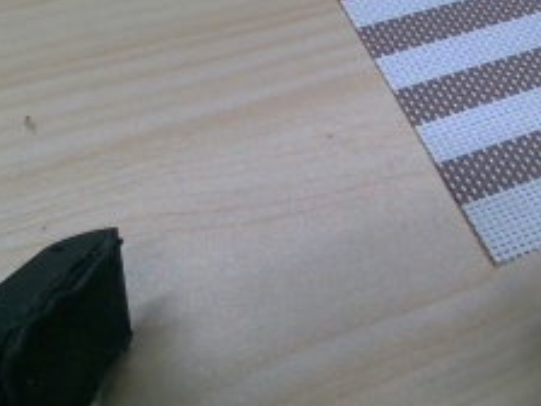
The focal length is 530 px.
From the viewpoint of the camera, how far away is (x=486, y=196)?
0.11 m

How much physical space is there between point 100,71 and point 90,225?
0.145ft

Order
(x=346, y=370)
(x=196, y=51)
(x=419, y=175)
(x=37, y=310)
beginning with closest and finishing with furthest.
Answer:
1. (x=37, y=310)
2. (x=346, y=370)
3. (x=419, y=175)
4. (x=196, y=51)

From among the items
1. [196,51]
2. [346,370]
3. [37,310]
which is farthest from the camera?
[196,51]

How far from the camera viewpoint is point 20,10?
0.489ft

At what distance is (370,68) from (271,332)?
71 millimetres

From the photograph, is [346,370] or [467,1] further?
[467,1]

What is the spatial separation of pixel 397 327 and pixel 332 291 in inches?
0.57

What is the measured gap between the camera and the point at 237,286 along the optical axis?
10.5 cm

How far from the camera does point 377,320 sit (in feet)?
0.33

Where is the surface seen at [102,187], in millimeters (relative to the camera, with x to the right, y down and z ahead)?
(-37, -3, 119)

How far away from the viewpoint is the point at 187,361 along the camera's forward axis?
0.10 metres

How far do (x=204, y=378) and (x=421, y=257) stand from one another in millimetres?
49

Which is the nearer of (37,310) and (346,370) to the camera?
(37,310)

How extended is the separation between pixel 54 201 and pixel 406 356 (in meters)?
0.08

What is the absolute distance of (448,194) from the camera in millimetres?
112

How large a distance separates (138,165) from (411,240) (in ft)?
0.20

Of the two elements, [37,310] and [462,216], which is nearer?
[37,310]

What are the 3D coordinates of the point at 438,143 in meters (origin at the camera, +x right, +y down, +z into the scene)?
(0.039, -0.014, 0.119)

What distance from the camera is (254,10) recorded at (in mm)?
144

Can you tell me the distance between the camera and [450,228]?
0.11m

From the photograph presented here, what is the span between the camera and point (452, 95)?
0.13m

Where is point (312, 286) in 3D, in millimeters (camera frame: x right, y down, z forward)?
(9, 17, 104)
